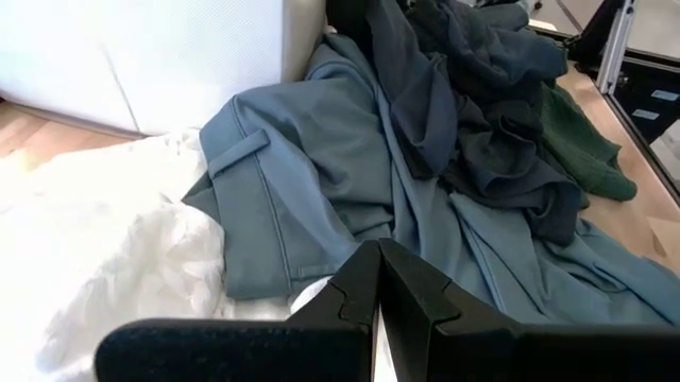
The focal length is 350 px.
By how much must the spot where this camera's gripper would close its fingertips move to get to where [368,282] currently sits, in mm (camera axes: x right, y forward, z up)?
(-5, -36, 0)

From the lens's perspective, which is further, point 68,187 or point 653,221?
point 653,221

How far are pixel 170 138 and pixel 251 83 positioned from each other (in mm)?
90

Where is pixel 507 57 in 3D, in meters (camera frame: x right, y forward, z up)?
(0.166, 0.344, 0.137)

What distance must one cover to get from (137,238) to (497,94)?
355 millimetres

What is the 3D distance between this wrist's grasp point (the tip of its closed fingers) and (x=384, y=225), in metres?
0.16

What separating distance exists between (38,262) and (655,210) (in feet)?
1.79

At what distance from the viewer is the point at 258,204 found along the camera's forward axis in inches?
9.61

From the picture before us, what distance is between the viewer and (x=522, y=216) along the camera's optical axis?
310mm

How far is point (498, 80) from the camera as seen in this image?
345 millimetres

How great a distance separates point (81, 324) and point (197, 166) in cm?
14.9

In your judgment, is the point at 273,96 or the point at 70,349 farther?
the point at 273,96

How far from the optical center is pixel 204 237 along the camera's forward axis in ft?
0.66

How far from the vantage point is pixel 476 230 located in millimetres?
277

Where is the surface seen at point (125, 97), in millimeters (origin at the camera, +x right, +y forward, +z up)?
(-190, 299, 85)

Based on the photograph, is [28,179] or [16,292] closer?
[16,292]

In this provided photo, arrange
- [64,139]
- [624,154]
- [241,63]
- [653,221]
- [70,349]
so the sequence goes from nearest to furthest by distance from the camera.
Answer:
[70,349]
[241,63]
[64,139]
[653,221]
[624,154]

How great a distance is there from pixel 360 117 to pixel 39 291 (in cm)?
22.4

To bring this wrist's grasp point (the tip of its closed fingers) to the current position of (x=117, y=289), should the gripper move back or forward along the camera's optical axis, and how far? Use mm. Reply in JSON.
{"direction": "forward", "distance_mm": 40}

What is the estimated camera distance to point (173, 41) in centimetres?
25.1

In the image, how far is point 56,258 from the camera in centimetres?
16.4

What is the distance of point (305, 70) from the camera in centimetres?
30.1

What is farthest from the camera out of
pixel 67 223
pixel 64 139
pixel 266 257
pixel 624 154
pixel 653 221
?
pixel 624 154

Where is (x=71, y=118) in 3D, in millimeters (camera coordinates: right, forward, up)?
(-264, 332, 74)

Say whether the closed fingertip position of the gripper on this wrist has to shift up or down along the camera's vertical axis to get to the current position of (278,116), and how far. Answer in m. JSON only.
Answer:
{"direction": "up", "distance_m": 0.077}

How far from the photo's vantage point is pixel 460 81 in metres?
0.36

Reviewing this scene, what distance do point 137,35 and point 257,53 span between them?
9.1 cm
